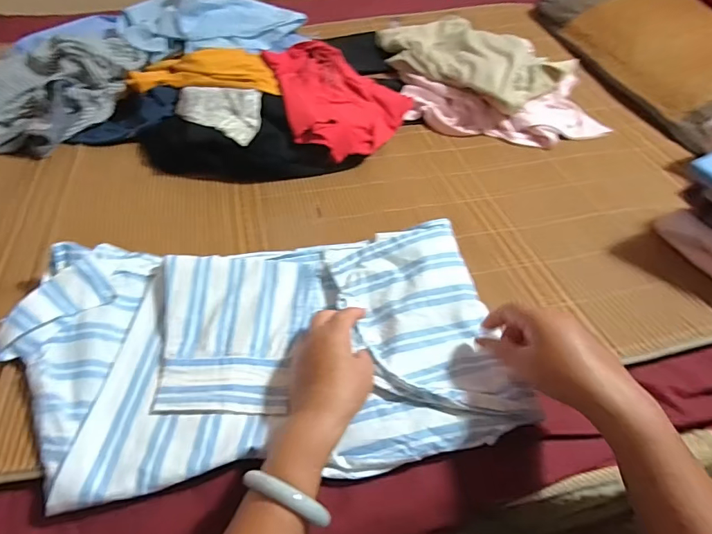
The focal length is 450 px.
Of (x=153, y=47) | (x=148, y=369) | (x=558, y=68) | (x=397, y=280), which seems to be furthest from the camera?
(x=558, y=68)

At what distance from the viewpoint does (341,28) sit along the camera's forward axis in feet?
3.408

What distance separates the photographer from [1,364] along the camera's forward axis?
444 mm

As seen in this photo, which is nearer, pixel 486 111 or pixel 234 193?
pixel 234 193

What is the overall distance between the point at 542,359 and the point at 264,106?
0.526 m

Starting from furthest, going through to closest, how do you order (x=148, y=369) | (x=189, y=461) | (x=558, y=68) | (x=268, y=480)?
1. (x=558, y=68)
2. (x=148, y=369)
3. (x=189, y=461)
4. (x=268, y=480)

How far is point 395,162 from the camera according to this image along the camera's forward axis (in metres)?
0.765

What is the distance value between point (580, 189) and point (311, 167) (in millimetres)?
426

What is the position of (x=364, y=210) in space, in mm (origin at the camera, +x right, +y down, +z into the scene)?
(9, -87, 681)

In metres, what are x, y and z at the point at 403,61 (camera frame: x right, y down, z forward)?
(0.099, -0.441, 0.945)

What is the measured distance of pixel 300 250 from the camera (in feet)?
1.980

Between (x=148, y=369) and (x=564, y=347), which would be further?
(x=148, y=369)

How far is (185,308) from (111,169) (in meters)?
0.326

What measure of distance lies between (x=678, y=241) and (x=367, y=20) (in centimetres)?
80.2

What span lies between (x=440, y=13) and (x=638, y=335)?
0.873 m

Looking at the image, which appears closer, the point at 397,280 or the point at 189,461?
the point at 189,461

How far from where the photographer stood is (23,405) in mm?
432

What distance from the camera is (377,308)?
1.788 feet

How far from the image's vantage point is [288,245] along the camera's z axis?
62.3cm

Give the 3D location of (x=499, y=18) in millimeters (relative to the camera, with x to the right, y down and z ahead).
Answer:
(352, -623, 1124)

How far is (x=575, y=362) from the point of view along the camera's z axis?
407mm

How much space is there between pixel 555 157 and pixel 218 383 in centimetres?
66.3

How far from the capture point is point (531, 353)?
0.441 meters
